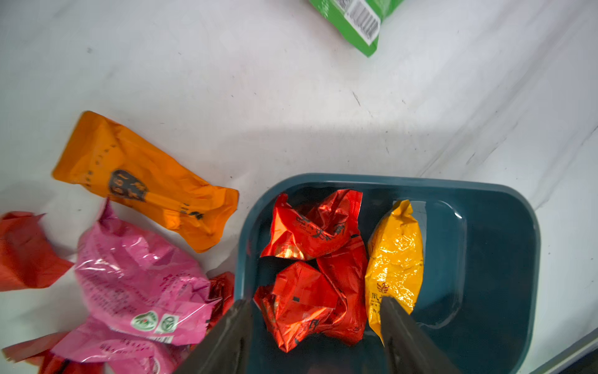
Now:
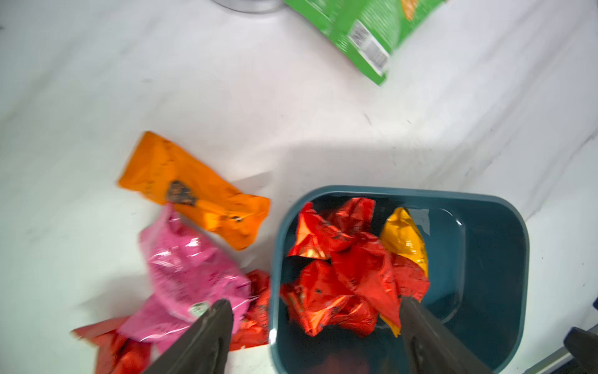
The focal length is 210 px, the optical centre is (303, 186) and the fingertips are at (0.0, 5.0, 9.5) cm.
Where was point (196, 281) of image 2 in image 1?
[145, 287]
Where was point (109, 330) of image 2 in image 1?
[40, 350]
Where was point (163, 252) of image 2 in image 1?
[96, 256]
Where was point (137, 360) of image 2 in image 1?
out of view
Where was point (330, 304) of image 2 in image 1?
[307, 315]
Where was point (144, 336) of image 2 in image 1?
[85, 356]
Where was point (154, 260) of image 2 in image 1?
[85, 266]
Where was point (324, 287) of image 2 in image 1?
[302, 294]
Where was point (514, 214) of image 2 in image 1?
[522, 204]
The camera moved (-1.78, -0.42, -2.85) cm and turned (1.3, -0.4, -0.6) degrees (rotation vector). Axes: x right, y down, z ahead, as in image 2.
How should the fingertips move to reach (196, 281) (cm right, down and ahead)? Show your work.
Same point in image 1: (145, 287)
Lens distortion: small
With the camera's turn undone = (145, 287) rotated by (-1.3, 0.4, 0.6) degrees = (144, 291)
Shift in x = 144 - 196 = -52 px
Pixels from centre = 144 - 303 = -159 px
Depth = (focal length × move right - pixels from centre × move ahead) / shift = (210 × (-1.78) - (-159) × (-2.85)) / (-52) = (-373.8 - 453.15) / (-52) = -826.95 / (-52) = 15.9 cm
Right of the camera ≈ -8.1 cm
Down from the camera ≈ 6.8 cm
From the fingertips = (right, down, depth) - fingertips = (-8.1, 6.8, 15.9) - (0.0, 5.0, 9.5) = (-8.1, 1.8, 6.4) cm
Would closing now pinch that exact spot? no
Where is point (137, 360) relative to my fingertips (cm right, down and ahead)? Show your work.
Same point in image 1: out of view, so can't triangulate
Estimated depth ≈ 16.3 cm
Right of the camera ≈ -13.0 cm
Down from the camera ≈ 12.8 cm
From the fingertips = (right, down, depth) - fingertips = (-13.0, 12.8, 16.3) - (0.0, 5.0, 9.5) = (-13.0, 7.8, 6.8) cm
Would closing now pinch that exact spot? no
